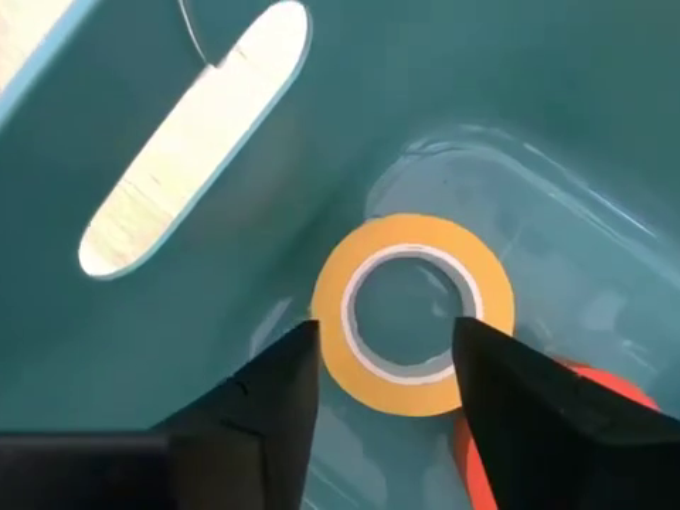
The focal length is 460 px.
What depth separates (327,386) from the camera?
162 mm

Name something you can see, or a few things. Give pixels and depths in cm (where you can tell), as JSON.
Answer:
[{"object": "orange roll", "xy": [616, 384]}, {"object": "yellow tape roll", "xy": [414, 312], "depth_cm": 15.6}]

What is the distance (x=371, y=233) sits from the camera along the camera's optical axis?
0.456 ft

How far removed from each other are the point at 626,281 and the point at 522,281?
0.037 metres

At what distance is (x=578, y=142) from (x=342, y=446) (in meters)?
0.133

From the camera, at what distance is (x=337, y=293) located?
13.7cm

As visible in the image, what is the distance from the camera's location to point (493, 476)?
8.5 centimetres

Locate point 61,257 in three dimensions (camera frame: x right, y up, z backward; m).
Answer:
(-0.043, 0.000, -0.070)

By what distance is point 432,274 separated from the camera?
0.506 ft

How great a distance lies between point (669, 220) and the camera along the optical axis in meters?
0.157

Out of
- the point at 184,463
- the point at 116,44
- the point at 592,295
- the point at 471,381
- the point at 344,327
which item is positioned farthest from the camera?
the point at 592,295

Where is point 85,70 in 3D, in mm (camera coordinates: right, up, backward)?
(-34, 25, -61)

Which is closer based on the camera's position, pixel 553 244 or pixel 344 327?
pixel 344 327

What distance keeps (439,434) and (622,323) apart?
75 mm

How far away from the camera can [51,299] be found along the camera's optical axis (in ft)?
0.238

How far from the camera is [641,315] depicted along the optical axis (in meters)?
0.159

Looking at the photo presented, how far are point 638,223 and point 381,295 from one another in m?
0.095

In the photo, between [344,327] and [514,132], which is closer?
[344,327]
